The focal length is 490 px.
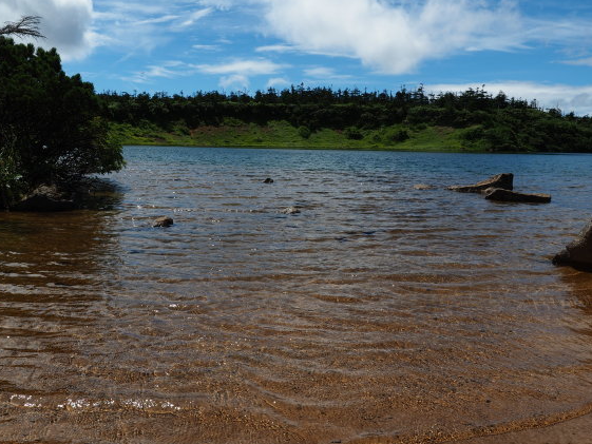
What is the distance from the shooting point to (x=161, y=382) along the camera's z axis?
5.55 meters

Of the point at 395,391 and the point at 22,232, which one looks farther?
the point at 22,232

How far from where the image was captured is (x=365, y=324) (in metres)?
7.64

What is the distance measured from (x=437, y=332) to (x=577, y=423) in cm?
251

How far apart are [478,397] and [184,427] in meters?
3.22

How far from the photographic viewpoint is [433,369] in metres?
6.16

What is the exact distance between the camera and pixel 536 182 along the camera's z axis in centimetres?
4320

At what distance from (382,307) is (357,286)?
4.29 feet

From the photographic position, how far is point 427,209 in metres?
23.0

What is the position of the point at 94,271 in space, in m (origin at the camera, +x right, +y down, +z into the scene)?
(-4.31, 1.06, 10.22)

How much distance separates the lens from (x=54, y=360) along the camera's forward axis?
5945mm

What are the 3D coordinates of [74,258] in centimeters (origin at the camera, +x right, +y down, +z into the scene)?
(-525, 88, 1131)

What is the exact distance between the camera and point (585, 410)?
5296mm

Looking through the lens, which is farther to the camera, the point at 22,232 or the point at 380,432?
the point at 22,232

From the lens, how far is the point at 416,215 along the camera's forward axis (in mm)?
20694

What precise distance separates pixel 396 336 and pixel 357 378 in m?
1.49

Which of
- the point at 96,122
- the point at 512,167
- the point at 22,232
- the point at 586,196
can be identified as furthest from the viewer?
the point at 512,167

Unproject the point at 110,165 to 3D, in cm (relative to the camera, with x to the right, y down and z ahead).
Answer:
(-1029, -315, 2654)

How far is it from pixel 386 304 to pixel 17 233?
37.0 ft

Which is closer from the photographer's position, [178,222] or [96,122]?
[178,222]

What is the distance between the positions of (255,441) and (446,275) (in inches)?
286

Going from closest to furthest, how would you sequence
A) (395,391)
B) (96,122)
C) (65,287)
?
(395,391), (65,287), (96,122)

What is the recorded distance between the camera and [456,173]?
2133 inches
